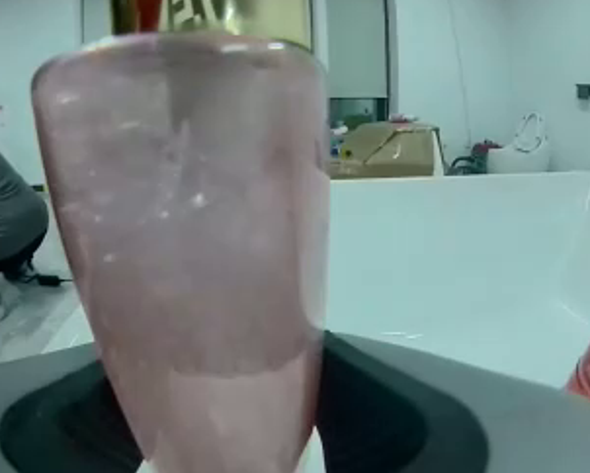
**Question:** Find the glossy white bathtub and give the pixel.
**Answer:** (471, 249)

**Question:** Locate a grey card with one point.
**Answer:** not in frame

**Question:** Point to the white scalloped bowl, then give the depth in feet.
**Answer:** can't see any white scalloped bowl

**Question:** How far away does the spot at (424, 45) sit from the point where this was shot, in feet? Number only.
**Answer:** 9.3

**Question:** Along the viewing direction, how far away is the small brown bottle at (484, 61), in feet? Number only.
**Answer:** can't see any small brown bottle

**Question:** How much distance lies between the spot at (489, 79) and the spot at (38, 202), point to point, in feet? Number only.
**Answer:** 14.4

**Question:** Find the translucent pink bottle. Give the pixel, then the depth in feet.
**Answer:** (196, 258), 0.2 feet

